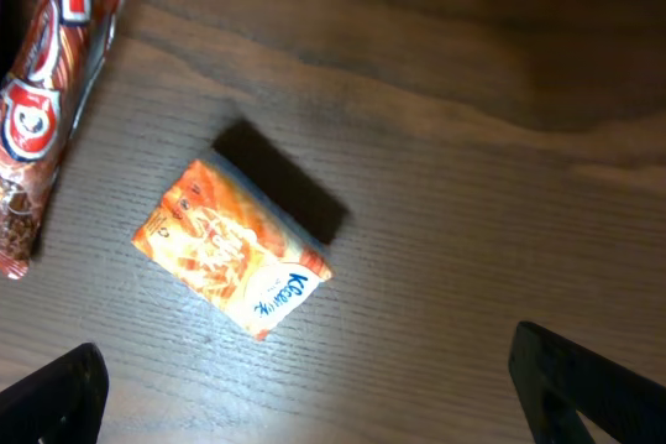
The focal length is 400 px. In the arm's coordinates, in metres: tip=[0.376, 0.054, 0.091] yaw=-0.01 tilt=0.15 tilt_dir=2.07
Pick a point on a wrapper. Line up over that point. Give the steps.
Wrapper: at (218, 235)
Spot straight below the gripper: (308, 253)
Offset right in the picture ≈ -0.037 m
Offset up in the picture ≈ 0.009 m
Picture right, in the arm's axes = (cos(yaw), sin(yaw)) = (cos(-0.01), sin(-0.01)) = (1.000, -0.010)
Picture up, in the arm's axes = (-sin(yaw), cos(yaw)) = (0.010, 1.000)
Move = offset right × picture right + offset up × picture up = -0.037 × (1.000, -0.010) + 0.009 × (0.010, 1.000) = (-0.037, 0.009) m
Goal = tip + move = (0.376, 0.054) + (-0.037, 0.009) = (0.339, 0.063) m
Distance to move = √((-0.037)² + 0.009²) = 0.038 m
Lined up already (within 0.02 m)? 0.038 ≥ 0.02, so no
